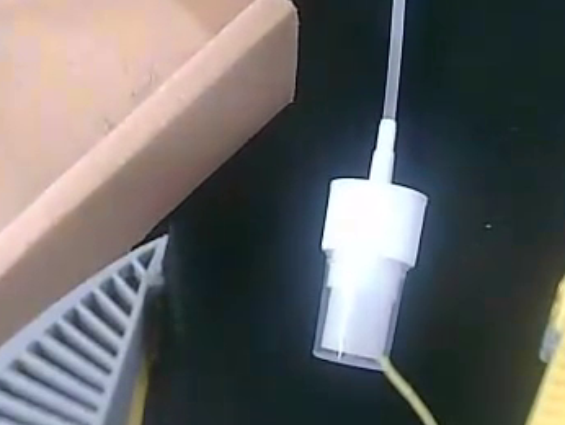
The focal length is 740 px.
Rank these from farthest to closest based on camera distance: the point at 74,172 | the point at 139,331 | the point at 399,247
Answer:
the point at 399,247
the point at 74,172
the point at 139,331

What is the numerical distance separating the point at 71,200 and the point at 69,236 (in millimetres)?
12

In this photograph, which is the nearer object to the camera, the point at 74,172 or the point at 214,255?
the point at 74,172

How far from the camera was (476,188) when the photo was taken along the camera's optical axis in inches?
7.80

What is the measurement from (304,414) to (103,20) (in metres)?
0.125

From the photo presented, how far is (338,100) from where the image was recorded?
207 mm

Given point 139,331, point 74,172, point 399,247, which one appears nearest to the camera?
point 139,331

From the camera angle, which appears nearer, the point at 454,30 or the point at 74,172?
the point at 74,172

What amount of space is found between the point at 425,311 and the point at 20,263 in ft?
0.325

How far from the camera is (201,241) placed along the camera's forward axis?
198 millimetres

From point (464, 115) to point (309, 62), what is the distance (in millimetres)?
46

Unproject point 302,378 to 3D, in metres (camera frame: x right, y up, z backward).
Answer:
(0.005, -0.041, -0.188)

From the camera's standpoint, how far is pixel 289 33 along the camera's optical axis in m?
0.166

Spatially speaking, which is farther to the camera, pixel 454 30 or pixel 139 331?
pixel 454 30

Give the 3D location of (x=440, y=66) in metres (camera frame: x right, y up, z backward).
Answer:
(0.044, 0.041, -0.208)

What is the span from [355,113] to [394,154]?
0.052 ft

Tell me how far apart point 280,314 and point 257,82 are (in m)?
0.060

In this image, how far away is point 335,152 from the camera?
203mm

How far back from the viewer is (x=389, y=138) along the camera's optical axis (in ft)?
0.657

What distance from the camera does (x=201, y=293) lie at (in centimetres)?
19.5

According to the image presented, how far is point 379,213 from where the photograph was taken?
0.180 meters

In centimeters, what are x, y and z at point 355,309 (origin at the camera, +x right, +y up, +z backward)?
(1.7, -2.3, -18.1)

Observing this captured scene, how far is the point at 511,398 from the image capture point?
0.184 metres
